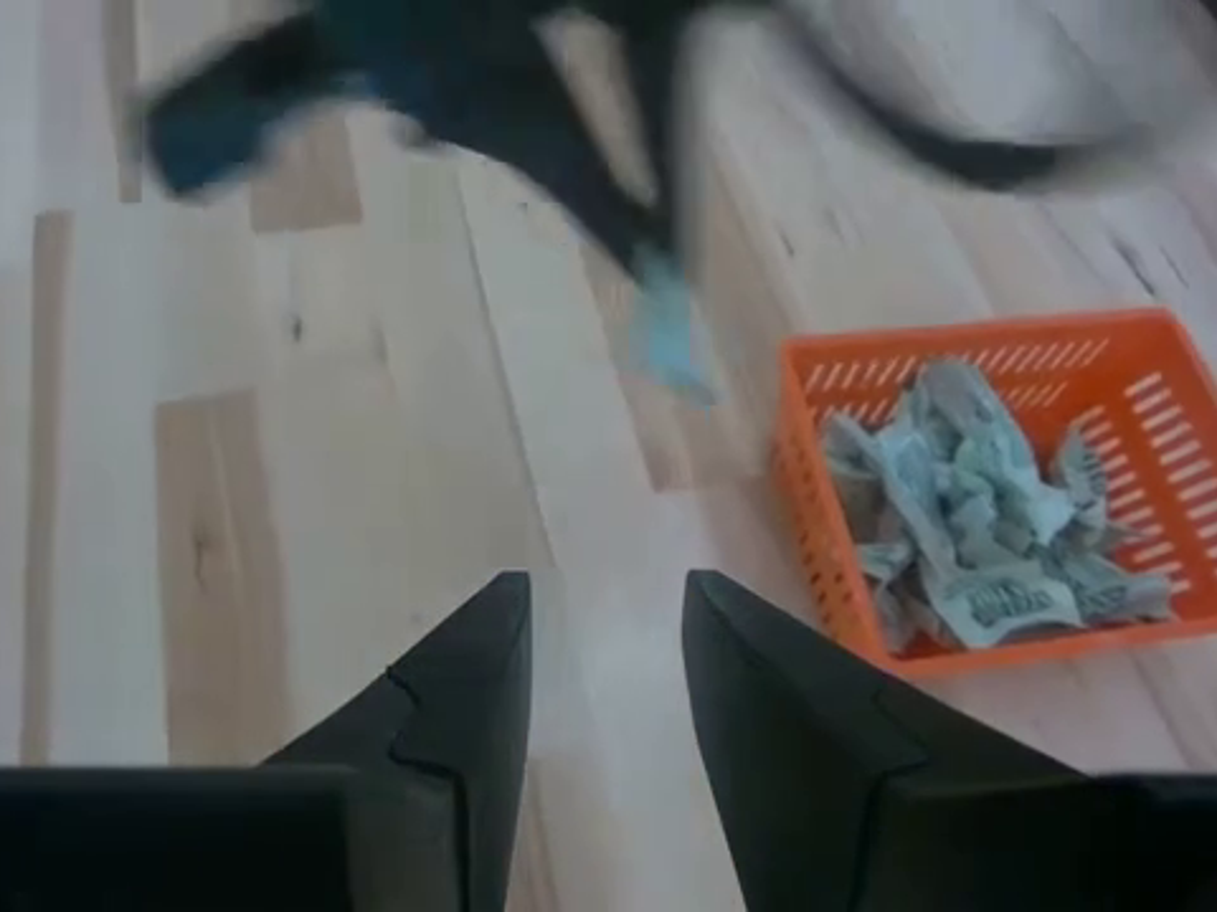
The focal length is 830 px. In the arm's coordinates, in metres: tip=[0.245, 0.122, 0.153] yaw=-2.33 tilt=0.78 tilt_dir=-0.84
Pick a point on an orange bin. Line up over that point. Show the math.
Orange bin: pixel (1104, 368)
Spot straight below the gripper: (518, 738)
Gap right in the picture ≈ 0.218 m
Gap up in the picture ≈ 0.132 m
Picture right, in the arm's axes = (cos(yaw), sin(yaw)) = (cos(-2.33), sin(-2.33)) = (-0.688, -0.725)
Picture up, in the arm's axes = (-sin(yaw), cos(yaw)) = (0.725, -0.688)
Move = gap right × picture right + gap up × picture up = 0.218 × (-0.688, -0.725) + 0.132 × (0.725, -0.688) = (-0.054, -0.249) m
Target = tip + move = (0.245, 0.122) + (-0.054, -0.249) = (0.191, -0.127) m
Distance to move = √((-0.054)² + (-0.249)²) = 0.255 m
Lined up to begin with (within 0.02 m)? 0.255 ≥ 0.02, so no
